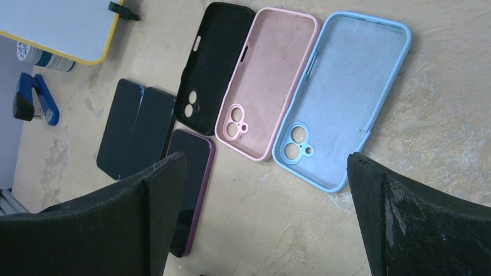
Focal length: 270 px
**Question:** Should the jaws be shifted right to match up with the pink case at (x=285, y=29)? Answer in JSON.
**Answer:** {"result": true}

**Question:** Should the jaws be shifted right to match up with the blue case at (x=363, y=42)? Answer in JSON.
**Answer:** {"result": true}

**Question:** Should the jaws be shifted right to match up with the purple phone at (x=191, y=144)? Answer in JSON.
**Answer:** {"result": false}

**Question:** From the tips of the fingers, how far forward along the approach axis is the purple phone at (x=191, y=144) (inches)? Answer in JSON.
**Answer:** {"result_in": 4}

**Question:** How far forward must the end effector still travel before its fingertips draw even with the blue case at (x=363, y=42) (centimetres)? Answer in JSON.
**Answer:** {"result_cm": 12}

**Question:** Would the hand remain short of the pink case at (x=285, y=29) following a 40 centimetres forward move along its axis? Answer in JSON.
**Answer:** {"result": false}

